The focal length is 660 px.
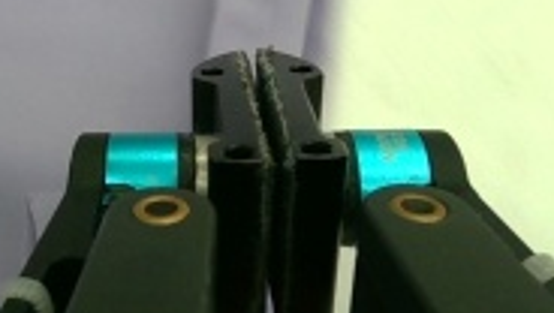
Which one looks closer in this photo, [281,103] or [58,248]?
[58,248]

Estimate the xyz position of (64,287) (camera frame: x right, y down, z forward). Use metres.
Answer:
(-0.025, 0.015, 0.075)

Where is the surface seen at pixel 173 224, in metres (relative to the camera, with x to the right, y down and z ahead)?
(-0.012, 0.008, 0.073)

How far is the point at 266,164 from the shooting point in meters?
0.089

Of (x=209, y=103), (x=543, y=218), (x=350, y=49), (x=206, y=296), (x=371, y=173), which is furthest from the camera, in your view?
(x=350, y=49)

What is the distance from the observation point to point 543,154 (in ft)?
0.509

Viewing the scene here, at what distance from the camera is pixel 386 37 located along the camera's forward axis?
0.173m

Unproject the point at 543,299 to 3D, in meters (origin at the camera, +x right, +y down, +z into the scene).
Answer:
(0.024, 0.013, 0.064)

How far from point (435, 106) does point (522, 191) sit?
2.7 centimetres

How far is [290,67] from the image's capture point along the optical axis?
0.382 feet

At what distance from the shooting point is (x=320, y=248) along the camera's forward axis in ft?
0.300

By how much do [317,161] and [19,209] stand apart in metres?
0.089

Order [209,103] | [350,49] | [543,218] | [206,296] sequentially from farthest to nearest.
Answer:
[350,49], [543,218], [209,103], [206,296]

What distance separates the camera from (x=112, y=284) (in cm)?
6.2

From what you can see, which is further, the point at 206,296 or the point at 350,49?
the point at 350,49

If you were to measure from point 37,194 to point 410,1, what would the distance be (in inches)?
4.26

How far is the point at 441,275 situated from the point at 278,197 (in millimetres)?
31

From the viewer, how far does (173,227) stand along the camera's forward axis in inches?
2.85

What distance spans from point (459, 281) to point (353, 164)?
29mm

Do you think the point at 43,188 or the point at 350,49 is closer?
the point at 43,188

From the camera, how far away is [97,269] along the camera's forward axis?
2.54 inches

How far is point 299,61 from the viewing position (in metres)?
0.120
